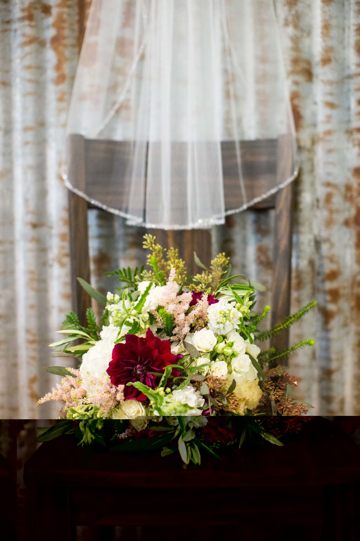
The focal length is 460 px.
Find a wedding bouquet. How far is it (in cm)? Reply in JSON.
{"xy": [175, 347], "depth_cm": 70.0}
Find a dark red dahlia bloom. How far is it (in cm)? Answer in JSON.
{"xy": [140, 362], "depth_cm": 64.2}
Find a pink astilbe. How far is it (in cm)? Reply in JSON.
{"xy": [182, 308], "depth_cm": 71.5}
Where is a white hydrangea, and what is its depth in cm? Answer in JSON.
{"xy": [98, 356], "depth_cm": 70.3}
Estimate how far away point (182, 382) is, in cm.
64.1
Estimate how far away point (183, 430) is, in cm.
60.2
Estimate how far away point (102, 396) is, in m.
0.624
